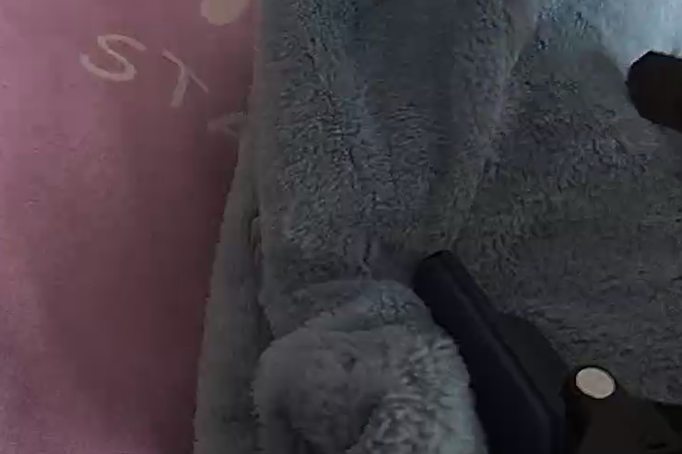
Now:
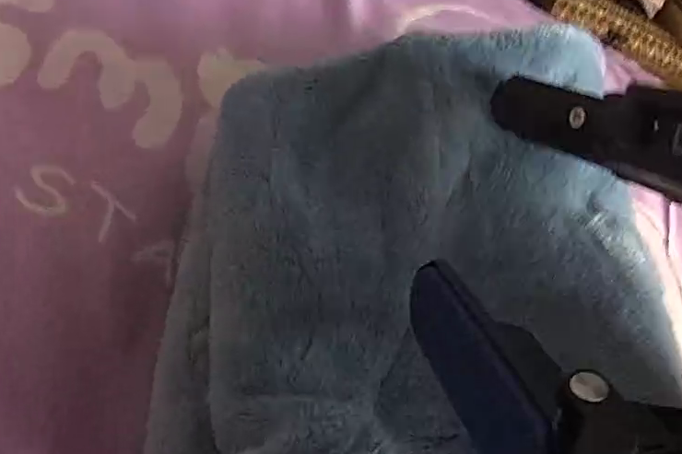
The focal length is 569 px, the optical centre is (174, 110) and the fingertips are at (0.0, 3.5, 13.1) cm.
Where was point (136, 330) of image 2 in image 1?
[210, 199]
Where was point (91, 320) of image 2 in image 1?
[166, 185]
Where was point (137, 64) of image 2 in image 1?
out of view
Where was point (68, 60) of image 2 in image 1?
out of view
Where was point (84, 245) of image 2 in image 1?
[156, 110]
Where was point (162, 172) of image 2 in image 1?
[233, 46]
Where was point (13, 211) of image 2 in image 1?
[79, 76]
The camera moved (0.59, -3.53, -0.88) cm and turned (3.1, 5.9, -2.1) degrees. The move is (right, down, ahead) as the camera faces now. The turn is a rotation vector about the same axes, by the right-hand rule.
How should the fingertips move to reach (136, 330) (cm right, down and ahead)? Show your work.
Match in image 1: (210, 199)
Lens distortion: too large to triangulate
Depth ≈ 16.5 cm
Right of the camera ≈ -1.2 cm
Down from the camera ≈ 6.7 cm
From the fingertips = (right, down, depth) - fingertips = (-1.2, 6.7, 16.5) - (0.0, 3.5, 13.1) = (-1.2, 3.2, 3.4) cm
If I closed now, would that point be between the fingertips? no
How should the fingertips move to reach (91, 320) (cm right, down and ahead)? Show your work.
Match in image 1: (166, 185)
Lens distortion: too large to triangulate
Depth ≈ 16.2 cm
Right of the camera ≈ -2.5 cm
Down from the camera ≈ 6.4 cm
From the fingertips = (right, down, depth) - fingertips = (-2.5, 6.4, 16.2) - (0.0, 3.5, 13.1) = (-2.5, 2.9, 3.1) cm
If I closed now, would that point be between the fingertips? no
